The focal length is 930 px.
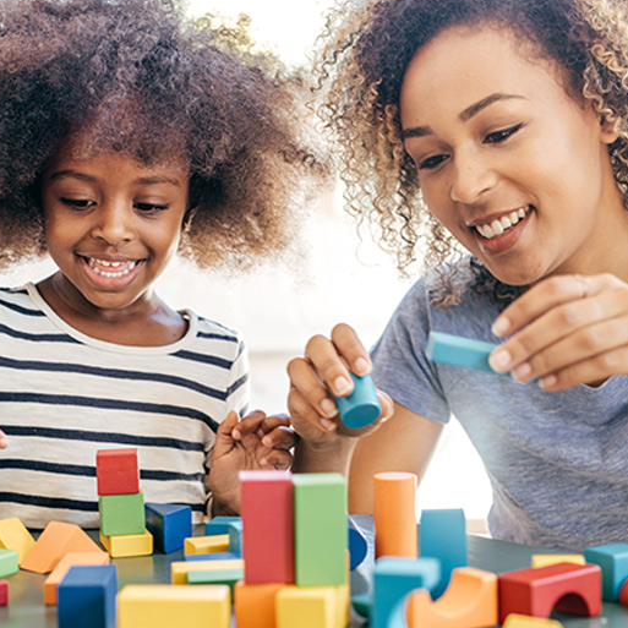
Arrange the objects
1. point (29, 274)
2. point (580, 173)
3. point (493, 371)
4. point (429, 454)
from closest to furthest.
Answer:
point (493, 371)
point (580, 173)
point (429, 454)
point (29, 274)

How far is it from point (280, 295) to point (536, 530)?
1891 mm

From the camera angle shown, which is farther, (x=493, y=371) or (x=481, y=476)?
(x=481, y=476)

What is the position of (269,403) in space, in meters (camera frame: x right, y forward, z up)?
(-0.13, 2.82, -0.27)

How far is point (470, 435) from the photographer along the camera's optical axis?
1.22 m

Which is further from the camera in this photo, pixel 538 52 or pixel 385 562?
pixel 538 52

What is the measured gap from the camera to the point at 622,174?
1126 mm

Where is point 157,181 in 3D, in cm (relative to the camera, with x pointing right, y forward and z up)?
(-20, 115, 17)

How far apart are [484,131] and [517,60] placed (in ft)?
0.32

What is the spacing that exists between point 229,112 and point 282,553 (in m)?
0.76

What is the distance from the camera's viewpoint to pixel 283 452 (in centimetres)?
107

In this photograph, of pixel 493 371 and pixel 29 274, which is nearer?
pixel 493 371

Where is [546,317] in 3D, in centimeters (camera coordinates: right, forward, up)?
(19, 74, 0)

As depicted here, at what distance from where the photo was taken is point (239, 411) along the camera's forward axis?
1.28m

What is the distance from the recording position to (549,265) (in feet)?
3.46

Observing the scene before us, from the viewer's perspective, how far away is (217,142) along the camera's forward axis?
1.23 meters

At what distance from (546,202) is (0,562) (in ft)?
2.19

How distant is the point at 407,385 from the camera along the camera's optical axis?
4.03 ft

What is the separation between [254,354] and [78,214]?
1816mm

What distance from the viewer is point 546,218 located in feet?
3.39

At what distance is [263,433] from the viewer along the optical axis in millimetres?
1093

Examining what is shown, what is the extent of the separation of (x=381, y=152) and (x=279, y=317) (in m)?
1.78

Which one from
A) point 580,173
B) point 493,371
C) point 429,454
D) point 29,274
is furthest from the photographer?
point 29,274
